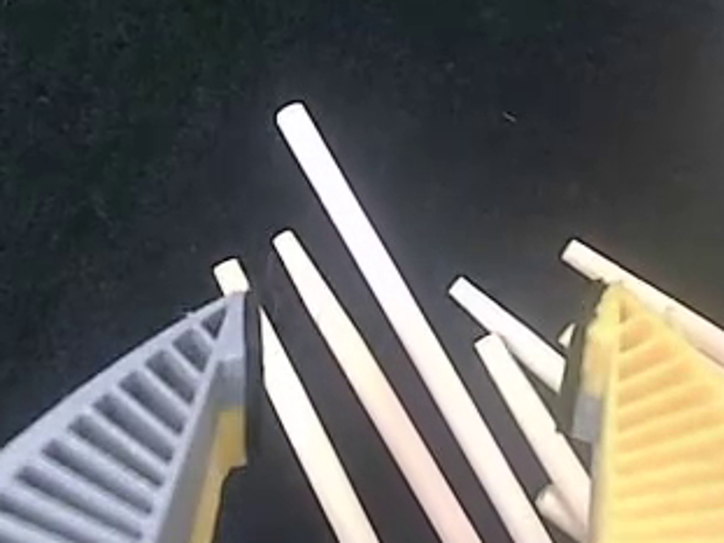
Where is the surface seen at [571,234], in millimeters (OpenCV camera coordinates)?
(39, -7, 195)

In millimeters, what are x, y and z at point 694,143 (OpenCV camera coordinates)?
(65, -25, 204)

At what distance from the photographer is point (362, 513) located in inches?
6.95

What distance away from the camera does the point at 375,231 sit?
189mm

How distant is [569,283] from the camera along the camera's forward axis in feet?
0.632

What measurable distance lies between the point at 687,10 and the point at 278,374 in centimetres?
11.2

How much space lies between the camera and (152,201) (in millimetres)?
183

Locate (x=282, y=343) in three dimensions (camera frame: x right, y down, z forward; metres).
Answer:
(-0.013, 0.012, 0.181)

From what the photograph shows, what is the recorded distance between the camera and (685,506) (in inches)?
3.91

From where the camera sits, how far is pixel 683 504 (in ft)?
0.327

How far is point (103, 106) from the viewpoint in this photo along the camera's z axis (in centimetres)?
18.6

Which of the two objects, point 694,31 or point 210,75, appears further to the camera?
point 694,31

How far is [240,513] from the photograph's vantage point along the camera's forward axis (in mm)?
173

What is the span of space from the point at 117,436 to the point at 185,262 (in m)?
0.078

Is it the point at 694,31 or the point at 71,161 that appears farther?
the point at 694,31

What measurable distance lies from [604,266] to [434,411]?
4.2 cm

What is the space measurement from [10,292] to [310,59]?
67 millimetres

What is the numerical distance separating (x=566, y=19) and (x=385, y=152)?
4.8cm

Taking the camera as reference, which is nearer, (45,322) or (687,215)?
(45,322)

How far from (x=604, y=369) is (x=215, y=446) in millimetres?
45

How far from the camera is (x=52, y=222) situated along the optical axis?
17.9 centimetres
